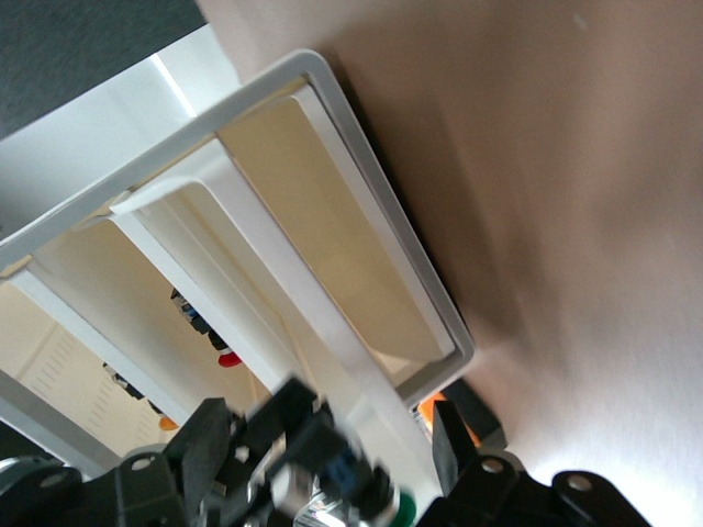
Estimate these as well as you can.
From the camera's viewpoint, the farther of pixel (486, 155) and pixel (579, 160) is pixel (486, 155).
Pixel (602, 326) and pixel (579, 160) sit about 3.1 inches from each other.
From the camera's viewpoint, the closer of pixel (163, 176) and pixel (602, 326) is pixel (602, 326).
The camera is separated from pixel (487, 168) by 7.2 inches.
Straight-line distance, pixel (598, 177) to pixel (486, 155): 2.2 inches.
